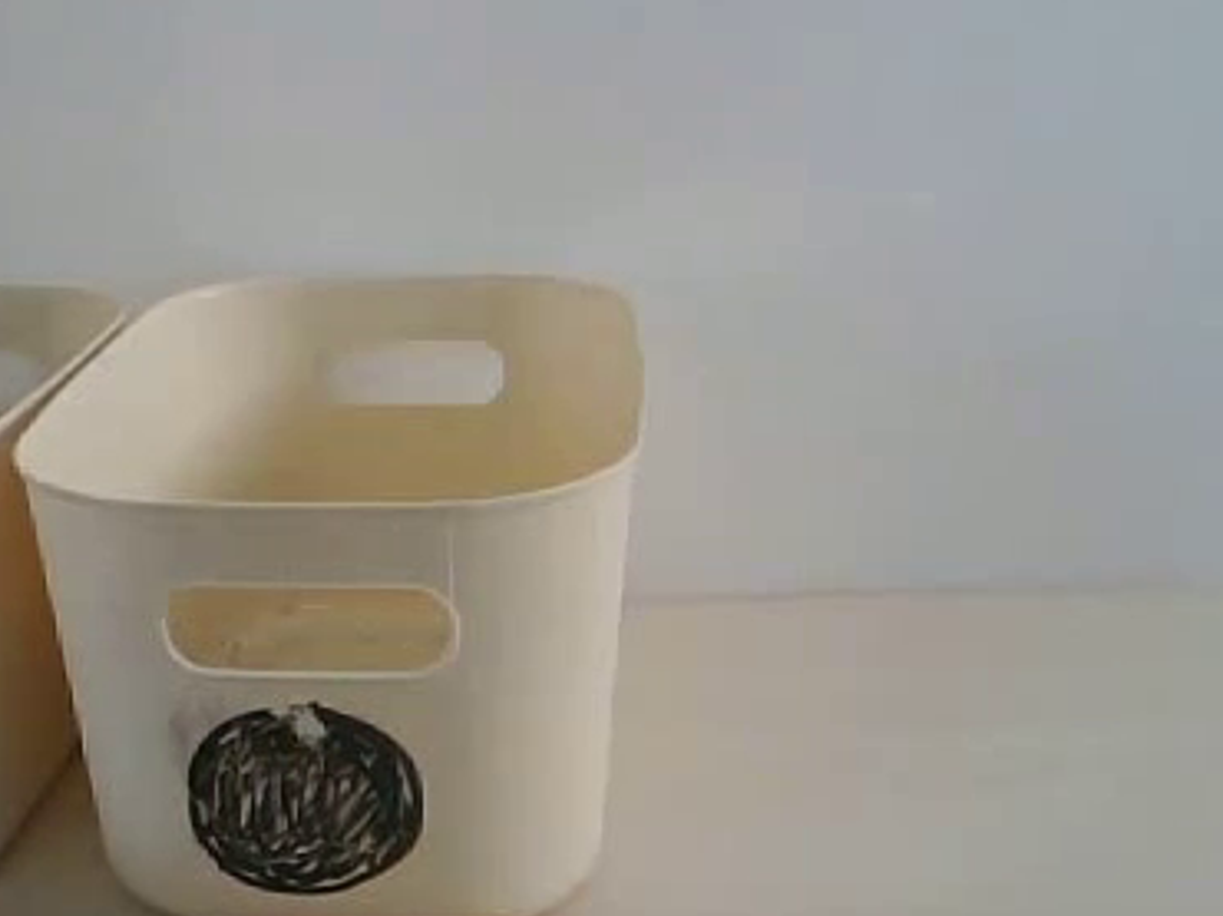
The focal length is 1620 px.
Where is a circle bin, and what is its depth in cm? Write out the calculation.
Location: (252, 689)
Opposite edges: (54, 603), (619, 603)
Apparent size = 619 - 54 = 565 px
Physical size ≈ 15.7 cm
Depth = focal length * physical size / apparent size = 1620 * 15.7 / 565 = 45.0 cm
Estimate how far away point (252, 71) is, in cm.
60.0
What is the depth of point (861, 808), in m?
0.546
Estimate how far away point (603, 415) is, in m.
0.574
